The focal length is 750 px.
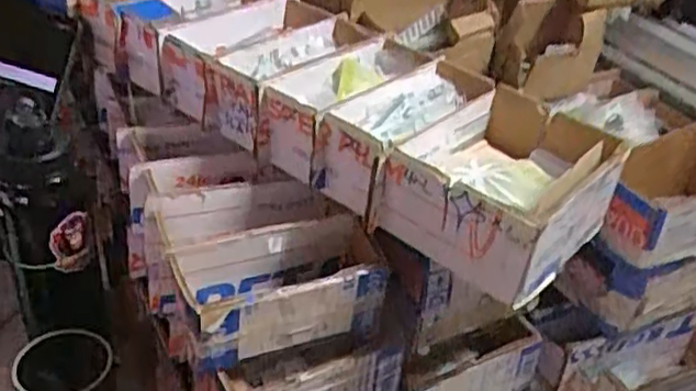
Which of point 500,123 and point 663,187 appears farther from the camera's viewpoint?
point 663,187

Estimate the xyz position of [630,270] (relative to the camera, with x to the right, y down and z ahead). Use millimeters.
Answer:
(255, 68, 671)

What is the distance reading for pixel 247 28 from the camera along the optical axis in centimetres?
78.9

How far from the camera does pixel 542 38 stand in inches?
30.33

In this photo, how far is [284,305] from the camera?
54.0cm

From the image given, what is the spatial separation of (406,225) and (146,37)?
335 millimetres

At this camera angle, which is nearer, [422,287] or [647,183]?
[422,287]

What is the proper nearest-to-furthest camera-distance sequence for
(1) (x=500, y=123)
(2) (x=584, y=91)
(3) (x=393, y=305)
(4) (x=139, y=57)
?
1. (3) (x=393, y=305)
2. (1) (x=500, y=123)
3. (4) (x=139, y=57)
4. (2) (x=584, y=91)

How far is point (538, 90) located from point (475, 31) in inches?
3.54

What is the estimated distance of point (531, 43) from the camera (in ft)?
2.52

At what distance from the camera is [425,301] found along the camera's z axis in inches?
24.59

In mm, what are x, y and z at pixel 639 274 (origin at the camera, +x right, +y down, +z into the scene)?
(263, 71, 672)

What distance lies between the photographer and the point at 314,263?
0.63 metres

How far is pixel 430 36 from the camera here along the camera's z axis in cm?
85.3

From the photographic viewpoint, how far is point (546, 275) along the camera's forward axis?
55.2 centimetres

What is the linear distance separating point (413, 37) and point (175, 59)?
27.5cm

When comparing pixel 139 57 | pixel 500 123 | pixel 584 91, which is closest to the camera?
pixel 500 123

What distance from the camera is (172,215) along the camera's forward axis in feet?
2.04

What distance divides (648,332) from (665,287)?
0.07m

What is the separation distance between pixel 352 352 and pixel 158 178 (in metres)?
0.23

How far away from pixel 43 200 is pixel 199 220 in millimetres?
146

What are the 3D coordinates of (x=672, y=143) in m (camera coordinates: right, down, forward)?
(0.329, -0.053, 0.755)

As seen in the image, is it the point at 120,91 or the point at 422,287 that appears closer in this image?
the point at 422,287
